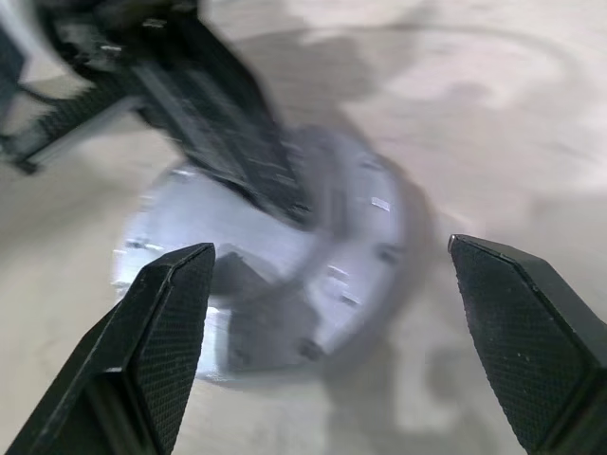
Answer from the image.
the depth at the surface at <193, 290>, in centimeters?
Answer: 8.4 centimeters
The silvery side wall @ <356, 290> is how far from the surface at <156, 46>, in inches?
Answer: 3.6 inches
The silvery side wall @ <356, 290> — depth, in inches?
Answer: 4.4 inches
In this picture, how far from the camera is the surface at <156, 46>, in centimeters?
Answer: 10.6 centimeters
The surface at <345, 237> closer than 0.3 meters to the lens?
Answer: yes
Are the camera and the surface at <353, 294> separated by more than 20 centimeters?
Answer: no
